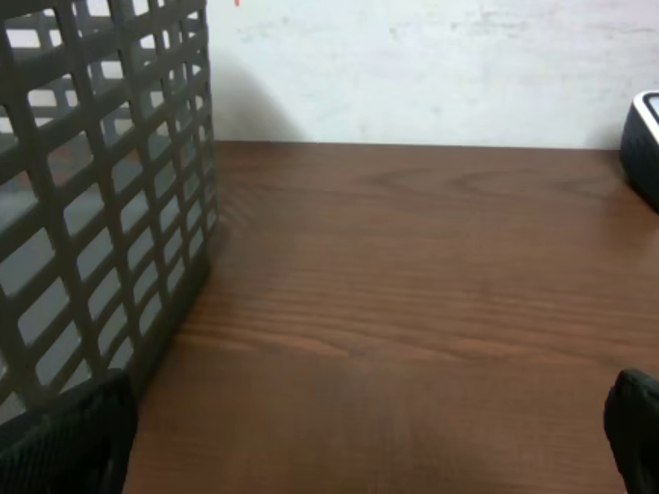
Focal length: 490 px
Q1. Before approaching the grey basket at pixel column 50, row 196, how far must I move horizontally and vertically to be lined up?
A1. 11.5cm to the left / 0.2cm up

Q2. How far forward of the tool tip is the grey basket, along the tool axis?
A2. 9.3cm

